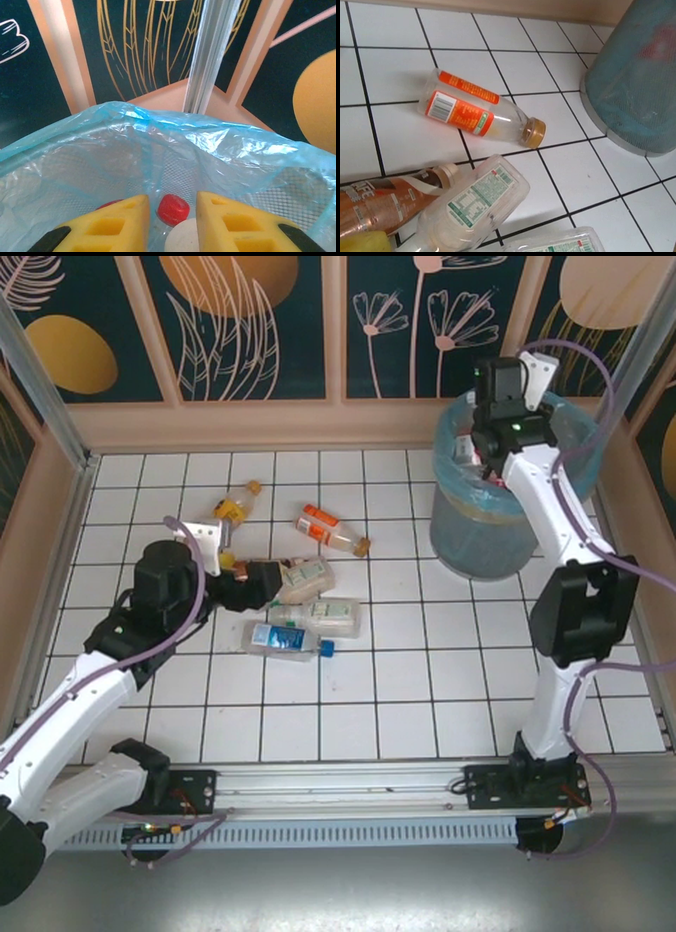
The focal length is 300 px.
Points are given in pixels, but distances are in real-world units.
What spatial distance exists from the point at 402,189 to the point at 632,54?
338 millimetres

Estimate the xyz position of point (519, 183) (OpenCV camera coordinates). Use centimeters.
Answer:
(1.2, 6.0, 30.8)

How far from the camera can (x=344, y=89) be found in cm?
37.2

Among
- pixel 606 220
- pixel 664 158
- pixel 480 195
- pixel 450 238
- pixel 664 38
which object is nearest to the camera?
pixel 450 238

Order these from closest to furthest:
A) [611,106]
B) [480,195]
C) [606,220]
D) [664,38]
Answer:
[480,195] < [664,38] < [606,220] < [611,106]

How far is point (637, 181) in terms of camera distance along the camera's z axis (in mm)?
447

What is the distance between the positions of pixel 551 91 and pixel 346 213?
0.36 metres

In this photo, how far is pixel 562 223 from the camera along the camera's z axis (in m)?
0.36

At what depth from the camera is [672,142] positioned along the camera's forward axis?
1.497 ft

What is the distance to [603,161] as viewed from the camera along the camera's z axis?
448 mm

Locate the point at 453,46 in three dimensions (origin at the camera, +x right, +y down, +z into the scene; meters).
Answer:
(-0.086, -0.126, 0.487)

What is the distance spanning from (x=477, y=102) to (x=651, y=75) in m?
0.23

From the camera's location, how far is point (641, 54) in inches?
15.37

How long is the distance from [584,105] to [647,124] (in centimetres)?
11.1

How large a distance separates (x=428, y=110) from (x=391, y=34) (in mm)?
174

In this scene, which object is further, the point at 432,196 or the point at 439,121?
the point at 439,121

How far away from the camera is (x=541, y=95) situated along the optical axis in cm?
48.9

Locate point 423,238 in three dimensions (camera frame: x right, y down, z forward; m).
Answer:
(-0.075, 0.099, 0.261)

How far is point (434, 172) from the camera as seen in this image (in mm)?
306

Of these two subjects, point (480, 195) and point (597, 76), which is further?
point (597, 76)

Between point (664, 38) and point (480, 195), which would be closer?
point (480, 195)

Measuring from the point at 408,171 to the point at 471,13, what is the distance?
34.3cm

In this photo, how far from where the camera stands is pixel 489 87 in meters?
0.46
